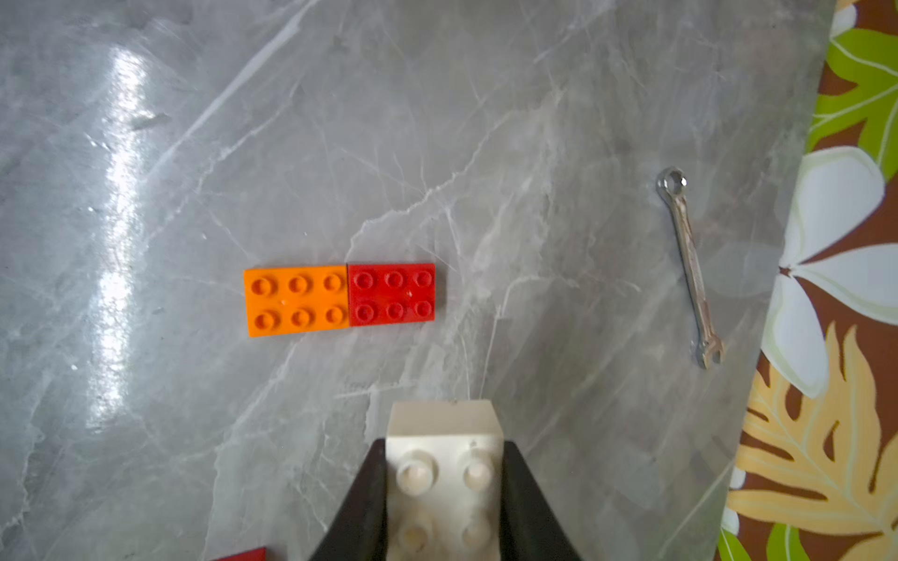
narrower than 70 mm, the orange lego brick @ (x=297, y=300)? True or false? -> true
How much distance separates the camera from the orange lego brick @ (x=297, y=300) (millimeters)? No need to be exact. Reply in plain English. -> The distance between the camera and the orange lego brick @ (x=297, y=300) comes out to 160 mm.
